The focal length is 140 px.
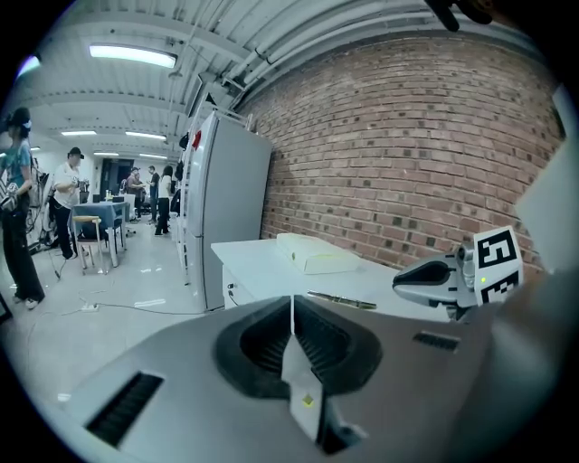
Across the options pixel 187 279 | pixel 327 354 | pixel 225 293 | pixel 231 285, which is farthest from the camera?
pixel 187 279

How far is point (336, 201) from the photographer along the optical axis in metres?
0.802

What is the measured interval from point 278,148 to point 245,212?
2.178ft

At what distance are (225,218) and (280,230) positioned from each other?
0.444 m

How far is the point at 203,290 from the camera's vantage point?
2.948 feet

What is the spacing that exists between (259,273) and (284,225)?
73.1 cm

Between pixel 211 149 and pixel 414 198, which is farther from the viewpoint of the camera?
pixel 211 149

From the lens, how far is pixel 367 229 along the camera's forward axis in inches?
26.98

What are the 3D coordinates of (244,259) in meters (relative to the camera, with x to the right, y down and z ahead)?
(-0.171, 0.107, 0.478)

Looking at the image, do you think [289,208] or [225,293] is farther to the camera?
[289,208]

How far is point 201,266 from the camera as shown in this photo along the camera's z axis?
871 millimetres

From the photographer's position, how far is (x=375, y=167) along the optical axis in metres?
0.634

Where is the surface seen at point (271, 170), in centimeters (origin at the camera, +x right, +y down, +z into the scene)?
(-18.2, -55.6, 120.4)

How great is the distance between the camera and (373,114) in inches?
23.37

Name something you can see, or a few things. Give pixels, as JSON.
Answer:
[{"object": "clip", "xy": [341, 301]}]

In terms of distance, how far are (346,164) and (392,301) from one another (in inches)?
29.39

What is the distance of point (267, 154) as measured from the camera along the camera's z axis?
107.8cm

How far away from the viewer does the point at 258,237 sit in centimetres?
122.8
